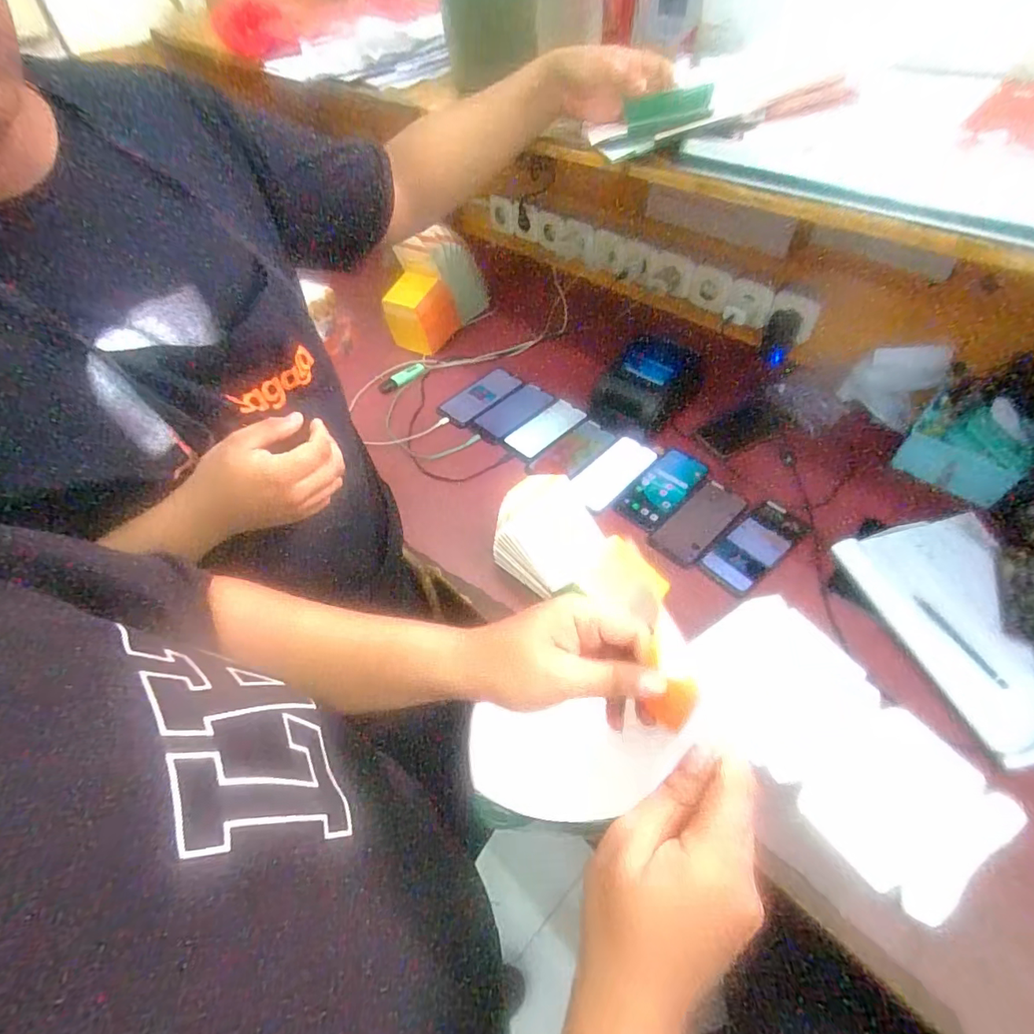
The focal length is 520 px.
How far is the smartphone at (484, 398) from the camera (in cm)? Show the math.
Opposite edges: (449, 421), (510, 373)
Real span across the view ≈ 15.1 cm
Apparent span = √((510 − 449)² + (421 − 373)²) = 78 px
Depth = focal length × real span / apparent span = 520 × 15.1 / 78 = 100.7 cm
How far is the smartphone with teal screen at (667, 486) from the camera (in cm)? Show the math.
Opposite edges: (694, 457), (630, 521)
Real span across the view ≈ 14.5 cm
Apparent span = √((694 − 630)² + (521 − 457)²) = 91 px
Depth = focal length × real span / apparent span = 520 × 14.5 / 91 = 82.9 cm
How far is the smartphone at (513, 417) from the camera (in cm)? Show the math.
Opposite edges: (482, 437), (543, 391)
Real span across the view ≈ 14.6 cm
Apparent span = √((543 − 482)² + (437 − 391)²) = 76 px
Depth = focal length × real span / apparent span = 520 × 14.6 / 76 = 99.9 cm
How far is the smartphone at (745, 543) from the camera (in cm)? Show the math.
Opposite edges: (718, 582), (789, 511)
Real span across the view ≈ 14.7 cm
Apparent span = √((789 − 718)² + (582 − 511)²) = 100 px
Depth = focal length × real span / apparent span = 520 × 14.7 / 100 = 76.4 cm
